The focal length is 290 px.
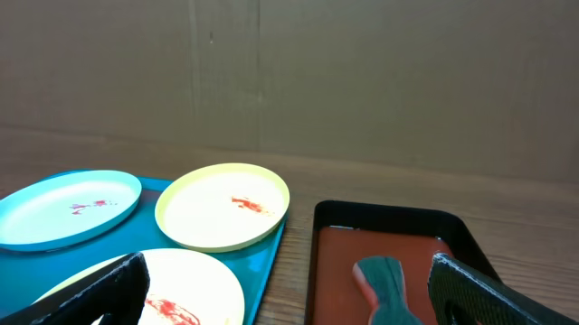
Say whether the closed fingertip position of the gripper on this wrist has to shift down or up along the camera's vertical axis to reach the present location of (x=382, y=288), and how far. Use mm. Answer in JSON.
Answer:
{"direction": "down", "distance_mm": 90}

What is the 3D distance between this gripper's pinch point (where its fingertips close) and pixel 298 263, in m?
0.270

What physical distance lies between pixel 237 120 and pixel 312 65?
7.95 inches

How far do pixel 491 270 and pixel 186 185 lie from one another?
408 mm

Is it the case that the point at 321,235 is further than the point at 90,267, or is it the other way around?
the point at 321,235

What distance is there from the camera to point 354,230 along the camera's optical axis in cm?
40.3

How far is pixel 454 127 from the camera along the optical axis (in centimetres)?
57.2

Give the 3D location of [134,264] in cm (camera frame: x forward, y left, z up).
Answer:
(8.7, 4.6, -3.1)

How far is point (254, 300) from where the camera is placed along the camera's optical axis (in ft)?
0.962

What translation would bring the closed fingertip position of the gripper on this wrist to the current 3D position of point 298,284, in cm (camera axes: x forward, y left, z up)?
(22.5, -1.2, -10.0)

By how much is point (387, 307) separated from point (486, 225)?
0.262m

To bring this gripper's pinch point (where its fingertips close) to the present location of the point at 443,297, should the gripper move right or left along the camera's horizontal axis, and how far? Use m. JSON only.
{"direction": "right", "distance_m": 0.047}

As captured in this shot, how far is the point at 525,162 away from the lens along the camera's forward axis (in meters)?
0.570

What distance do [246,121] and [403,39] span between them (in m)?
0.351

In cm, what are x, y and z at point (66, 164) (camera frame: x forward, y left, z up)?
(57.6, 43.6, -0.7)

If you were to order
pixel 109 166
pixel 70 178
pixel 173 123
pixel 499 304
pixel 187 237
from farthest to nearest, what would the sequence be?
pixel 173 123
pixel 109 166
pixel 70 178
pixel 187 237
pixel 499 304

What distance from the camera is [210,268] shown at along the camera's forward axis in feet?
1.024

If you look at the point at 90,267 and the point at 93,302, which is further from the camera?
the point at 90,267

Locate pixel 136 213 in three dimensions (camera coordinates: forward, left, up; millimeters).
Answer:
(427, 220, -77)

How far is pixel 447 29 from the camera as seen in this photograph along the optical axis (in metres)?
0.513

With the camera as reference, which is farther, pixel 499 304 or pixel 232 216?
pixel 232 216

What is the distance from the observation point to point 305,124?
2.054 ft

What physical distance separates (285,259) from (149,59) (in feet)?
1.754

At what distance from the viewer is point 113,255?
0.350 meters

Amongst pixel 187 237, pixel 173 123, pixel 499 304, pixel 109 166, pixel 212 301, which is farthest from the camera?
pixel 173 123

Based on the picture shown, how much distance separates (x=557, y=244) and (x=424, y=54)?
35.8 cm

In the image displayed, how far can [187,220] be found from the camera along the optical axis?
40.4 cm
